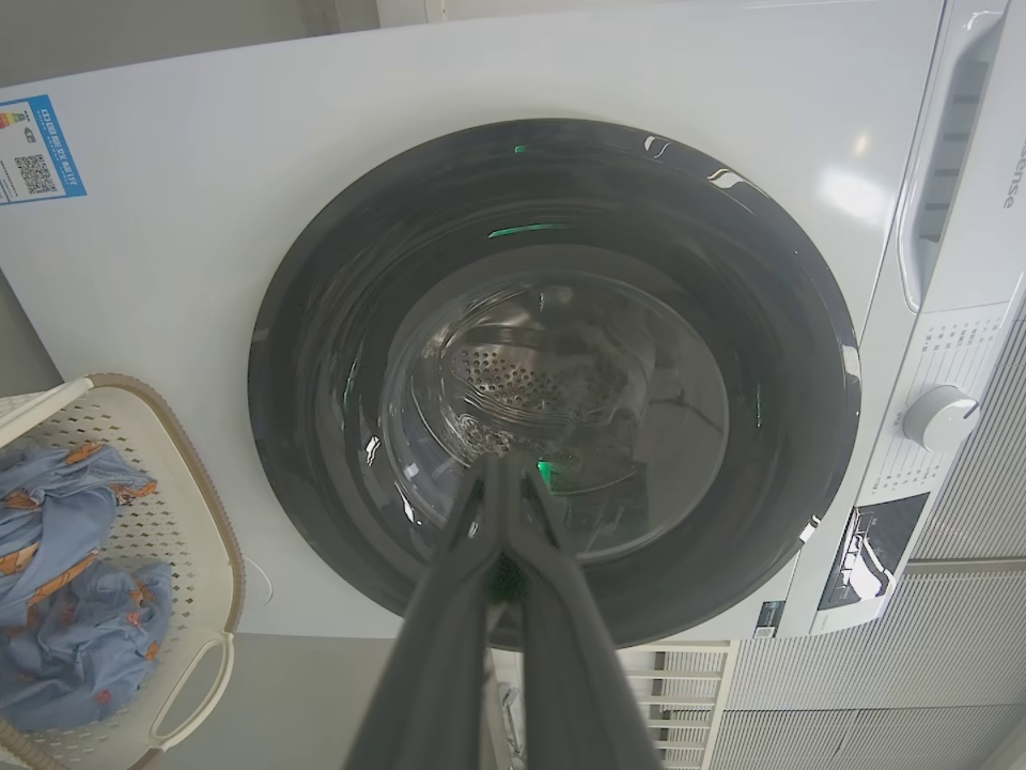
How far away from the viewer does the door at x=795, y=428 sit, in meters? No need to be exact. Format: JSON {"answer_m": 0.39}
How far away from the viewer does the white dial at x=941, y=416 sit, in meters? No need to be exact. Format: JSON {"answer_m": 0.40}
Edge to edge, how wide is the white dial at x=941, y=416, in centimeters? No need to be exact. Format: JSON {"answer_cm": 5}
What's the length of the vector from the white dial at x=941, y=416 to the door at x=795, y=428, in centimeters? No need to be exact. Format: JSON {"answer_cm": 12}
